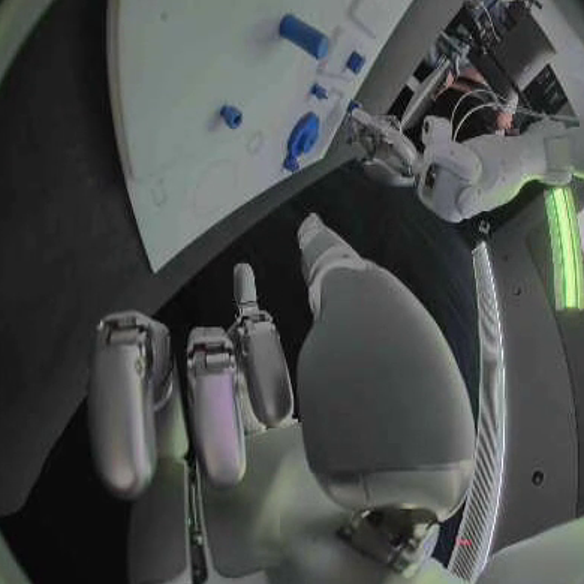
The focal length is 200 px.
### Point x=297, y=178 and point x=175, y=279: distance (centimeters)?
29.1 cm.

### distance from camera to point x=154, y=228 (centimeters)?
16.4 cm.

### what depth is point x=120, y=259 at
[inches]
6.0 in.

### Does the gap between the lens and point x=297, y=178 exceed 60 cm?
No.

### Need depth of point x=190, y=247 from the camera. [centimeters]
25.1 cm.

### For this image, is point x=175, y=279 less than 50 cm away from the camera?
Yes.

